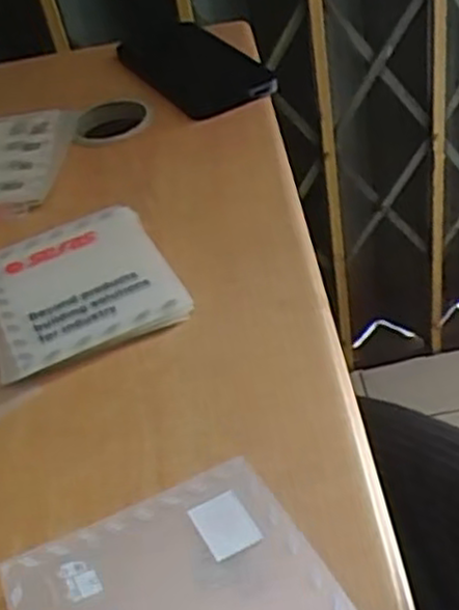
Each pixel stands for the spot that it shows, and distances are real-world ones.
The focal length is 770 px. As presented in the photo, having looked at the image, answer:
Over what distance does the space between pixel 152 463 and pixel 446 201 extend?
95.5 cm

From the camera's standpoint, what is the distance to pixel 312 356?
1.240 ft

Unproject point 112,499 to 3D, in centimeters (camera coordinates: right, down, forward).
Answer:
(-5.0, 8.3, 33.5)

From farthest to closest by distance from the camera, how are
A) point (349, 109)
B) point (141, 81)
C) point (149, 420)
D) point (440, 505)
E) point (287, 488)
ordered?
point (349, 109) → point (141, 81) → point (440, 505) → point (149, 420) → point (287, 488)

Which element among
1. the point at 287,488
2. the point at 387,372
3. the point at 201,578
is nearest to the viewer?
the point at 201,578

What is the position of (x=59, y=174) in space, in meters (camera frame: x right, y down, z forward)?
(-0.112, -0.087, 0.516)

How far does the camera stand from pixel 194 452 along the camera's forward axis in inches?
13.66

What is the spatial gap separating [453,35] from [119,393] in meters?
0.819

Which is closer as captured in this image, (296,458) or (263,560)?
(263,560)

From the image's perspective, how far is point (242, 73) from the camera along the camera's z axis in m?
0.678

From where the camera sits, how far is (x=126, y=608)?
0.285 metres

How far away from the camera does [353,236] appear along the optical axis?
1.181m

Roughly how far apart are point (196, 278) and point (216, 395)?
3.33 inches

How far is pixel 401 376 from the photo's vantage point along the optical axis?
1.346m

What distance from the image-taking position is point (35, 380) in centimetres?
38.9

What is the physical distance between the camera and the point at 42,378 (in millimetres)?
389

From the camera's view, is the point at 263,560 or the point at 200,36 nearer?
the point at 263,560

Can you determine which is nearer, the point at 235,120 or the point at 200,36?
the point at 235,120

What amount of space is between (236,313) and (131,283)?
61 millimetres

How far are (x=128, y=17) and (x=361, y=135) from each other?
1.171ft

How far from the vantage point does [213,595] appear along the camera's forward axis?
0.945ft

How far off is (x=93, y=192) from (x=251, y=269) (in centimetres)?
13.6

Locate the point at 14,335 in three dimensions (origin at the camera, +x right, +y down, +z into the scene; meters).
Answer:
(-0.112, 0.016, 0.408)
